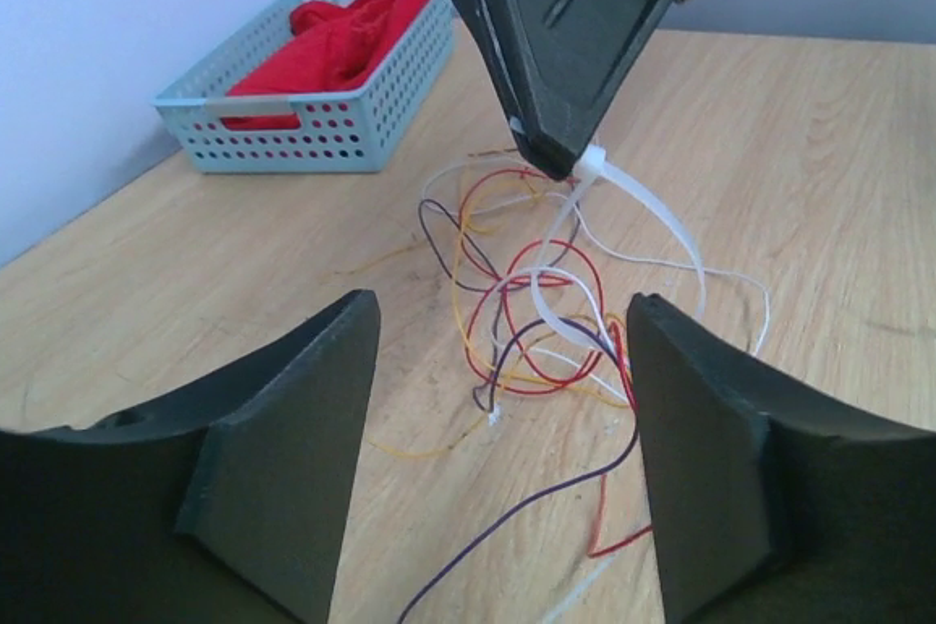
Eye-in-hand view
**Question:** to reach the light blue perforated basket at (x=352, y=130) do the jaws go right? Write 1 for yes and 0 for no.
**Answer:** 0

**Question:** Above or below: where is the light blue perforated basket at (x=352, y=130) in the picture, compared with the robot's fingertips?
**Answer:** The light blue perforated basket at (x=352, y=130) appears above the robot's fingertips in the picture.

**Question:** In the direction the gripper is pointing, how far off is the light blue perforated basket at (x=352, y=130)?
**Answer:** Looks like 32.8 centimetres.

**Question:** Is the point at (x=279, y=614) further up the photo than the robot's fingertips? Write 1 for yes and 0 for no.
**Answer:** 0.

